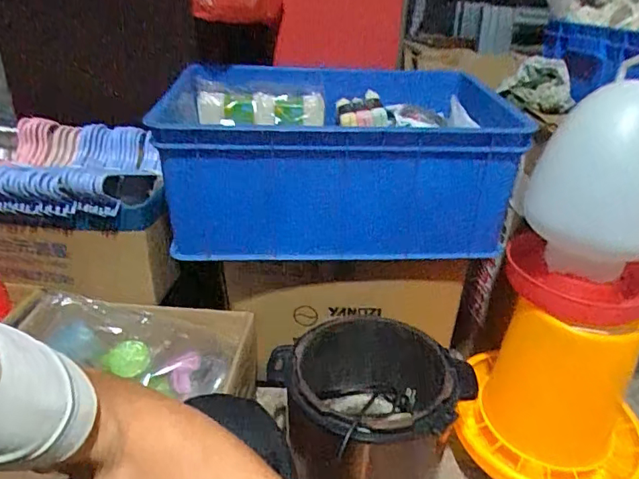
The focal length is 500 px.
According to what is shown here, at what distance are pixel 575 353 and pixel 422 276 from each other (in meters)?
0.281

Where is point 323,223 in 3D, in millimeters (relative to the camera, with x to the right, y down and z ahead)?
(7, -28, 839)

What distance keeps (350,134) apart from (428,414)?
0.424 meters

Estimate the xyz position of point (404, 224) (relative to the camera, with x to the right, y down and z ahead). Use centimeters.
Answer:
(14.5, -2.6, 84.1)

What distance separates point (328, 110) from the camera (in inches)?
41.55

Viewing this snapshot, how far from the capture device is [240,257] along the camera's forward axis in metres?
0.853

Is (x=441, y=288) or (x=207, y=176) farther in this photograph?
(x=441, y=288)

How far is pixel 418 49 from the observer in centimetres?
119.8

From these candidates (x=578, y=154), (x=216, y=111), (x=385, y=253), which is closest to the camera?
(x=578, y=154)

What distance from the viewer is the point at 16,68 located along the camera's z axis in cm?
116.7

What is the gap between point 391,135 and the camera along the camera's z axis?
74.4cm

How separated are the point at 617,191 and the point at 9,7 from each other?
123.8 centimetres

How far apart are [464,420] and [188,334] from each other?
557 mm

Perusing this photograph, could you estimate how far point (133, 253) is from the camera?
3.065ft

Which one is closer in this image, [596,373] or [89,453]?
[89,453]

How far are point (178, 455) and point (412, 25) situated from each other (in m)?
1.332

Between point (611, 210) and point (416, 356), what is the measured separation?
1.314 ft

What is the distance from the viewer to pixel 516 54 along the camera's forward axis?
138.4cm

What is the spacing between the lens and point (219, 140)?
71.7cm

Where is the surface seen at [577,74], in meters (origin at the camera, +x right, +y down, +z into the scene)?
(0.489, -0.313, 0.921)

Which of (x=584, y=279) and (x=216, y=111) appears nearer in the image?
(x=584, y=279)

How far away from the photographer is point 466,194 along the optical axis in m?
0.816

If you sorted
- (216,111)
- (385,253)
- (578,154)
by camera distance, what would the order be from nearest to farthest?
(578,154), (385,253), (216,111)
